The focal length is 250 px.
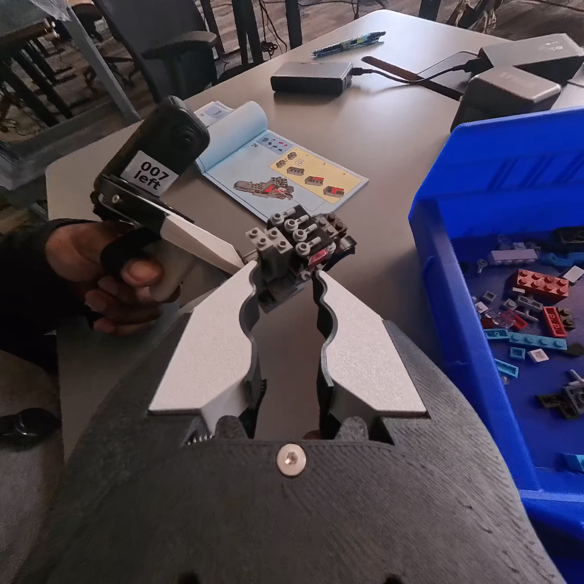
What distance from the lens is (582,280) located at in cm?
19.9

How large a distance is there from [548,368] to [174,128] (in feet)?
1.115

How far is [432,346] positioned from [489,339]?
3.9 cm

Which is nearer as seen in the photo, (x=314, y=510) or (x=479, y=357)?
(x=314, y=510)

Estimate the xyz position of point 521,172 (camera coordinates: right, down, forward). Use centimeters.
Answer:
(17.1, -8.9, 18.3)

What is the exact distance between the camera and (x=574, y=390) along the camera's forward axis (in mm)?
160

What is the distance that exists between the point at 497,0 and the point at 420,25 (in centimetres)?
126.5

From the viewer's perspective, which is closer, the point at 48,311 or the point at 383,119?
the point at 48,311

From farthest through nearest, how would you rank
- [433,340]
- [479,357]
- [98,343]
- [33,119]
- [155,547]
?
[33,119]
[98,343]
[433,340]
[479,357]
[155,547]

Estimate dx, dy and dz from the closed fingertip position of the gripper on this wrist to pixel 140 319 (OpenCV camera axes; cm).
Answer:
(-12.9, 3.9, 5.9)

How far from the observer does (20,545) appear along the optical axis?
0.584ft

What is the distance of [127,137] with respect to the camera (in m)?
0.445

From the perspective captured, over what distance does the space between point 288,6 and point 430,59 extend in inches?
72.21

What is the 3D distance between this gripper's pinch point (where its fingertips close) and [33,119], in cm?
388.4

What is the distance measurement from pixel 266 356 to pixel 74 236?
170mm

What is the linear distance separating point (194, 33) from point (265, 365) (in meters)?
1.003

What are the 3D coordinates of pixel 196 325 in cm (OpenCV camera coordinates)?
(-3.5, 1.2, 8.9)

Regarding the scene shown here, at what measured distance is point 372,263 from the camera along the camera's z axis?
0.793ft

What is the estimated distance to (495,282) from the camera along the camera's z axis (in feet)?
0.691

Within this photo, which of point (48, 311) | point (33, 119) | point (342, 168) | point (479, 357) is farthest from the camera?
point (33, 119)

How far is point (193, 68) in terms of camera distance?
1026mm

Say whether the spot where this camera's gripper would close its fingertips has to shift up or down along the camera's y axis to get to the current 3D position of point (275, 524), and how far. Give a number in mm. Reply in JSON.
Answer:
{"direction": "down", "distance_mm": 55}

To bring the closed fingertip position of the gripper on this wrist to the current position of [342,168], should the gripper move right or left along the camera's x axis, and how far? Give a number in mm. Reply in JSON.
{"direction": "right", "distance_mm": 66}

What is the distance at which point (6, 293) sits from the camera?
0.207 metres

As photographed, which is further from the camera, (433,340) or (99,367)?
(99,367)

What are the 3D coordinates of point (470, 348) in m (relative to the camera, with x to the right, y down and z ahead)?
(0.105, 0.033, 0.144)

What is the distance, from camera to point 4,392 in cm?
22.2
